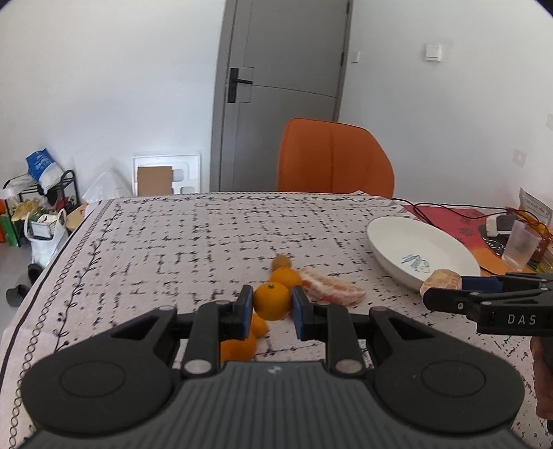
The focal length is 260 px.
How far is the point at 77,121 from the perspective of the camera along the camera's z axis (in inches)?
48.84

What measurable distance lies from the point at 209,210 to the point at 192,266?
17.1 centimetres

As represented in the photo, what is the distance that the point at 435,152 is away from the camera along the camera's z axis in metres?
0.962

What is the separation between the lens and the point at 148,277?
0.921ft

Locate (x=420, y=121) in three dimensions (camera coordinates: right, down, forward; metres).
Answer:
(0.706, -0.526, 1.016)

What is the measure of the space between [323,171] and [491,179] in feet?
2.187

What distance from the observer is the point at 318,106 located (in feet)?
5.484

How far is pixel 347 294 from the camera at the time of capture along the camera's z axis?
0.915ft

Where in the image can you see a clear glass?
(522, 245)

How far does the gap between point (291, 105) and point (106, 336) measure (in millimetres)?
1801

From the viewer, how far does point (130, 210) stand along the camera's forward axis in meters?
0.432

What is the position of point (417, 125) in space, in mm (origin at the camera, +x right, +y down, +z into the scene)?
(699, -513, 1043)

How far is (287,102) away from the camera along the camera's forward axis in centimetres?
160.1

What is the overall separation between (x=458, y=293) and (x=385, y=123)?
138.6 centimetres

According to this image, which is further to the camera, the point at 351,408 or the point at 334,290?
the point at 334,290

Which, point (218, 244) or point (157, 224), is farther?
point (157, 224)

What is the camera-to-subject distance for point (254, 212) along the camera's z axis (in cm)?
46.8

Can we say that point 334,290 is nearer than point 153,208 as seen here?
Yes
